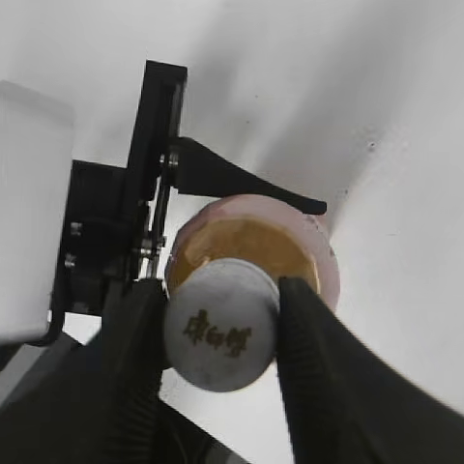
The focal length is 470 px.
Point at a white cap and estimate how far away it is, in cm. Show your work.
Location: (221, 313)
Opposite edges: (221, 259), (221, 391)
Apparent size = 391 - 259 = 132 px
Actual size ≈ 2.7 cm
Distance from the camera = focal length · actual size / apparent size = 470 · 2.7 / 132 = 9.6 cm
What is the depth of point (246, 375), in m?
0.097
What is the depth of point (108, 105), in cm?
31.7
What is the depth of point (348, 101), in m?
0.294
